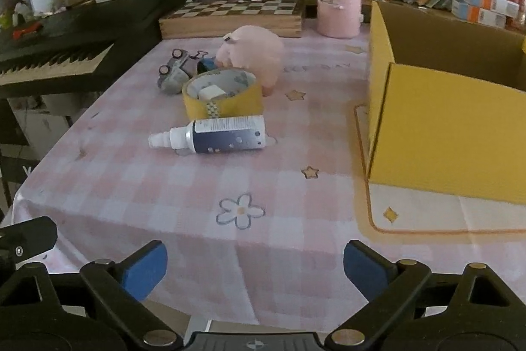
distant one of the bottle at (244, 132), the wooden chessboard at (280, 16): the wooden chessboard
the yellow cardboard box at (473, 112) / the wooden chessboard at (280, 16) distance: 43.2 centimeters
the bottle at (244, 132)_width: 3.4 centimeters
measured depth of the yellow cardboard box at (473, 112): 20.2 centimeters
